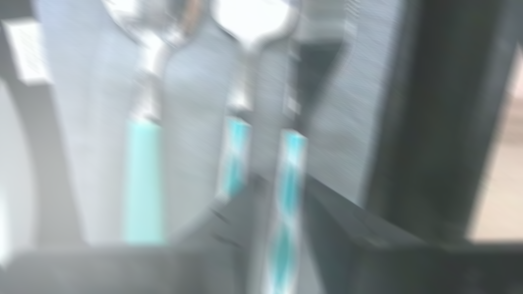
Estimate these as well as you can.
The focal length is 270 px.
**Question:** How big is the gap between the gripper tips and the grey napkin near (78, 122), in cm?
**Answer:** 9.3

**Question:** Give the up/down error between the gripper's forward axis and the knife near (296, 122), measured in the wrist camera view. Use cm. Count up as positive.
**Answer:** +3.0

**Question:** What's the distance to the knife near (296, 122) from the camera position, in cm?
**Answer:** 9.9

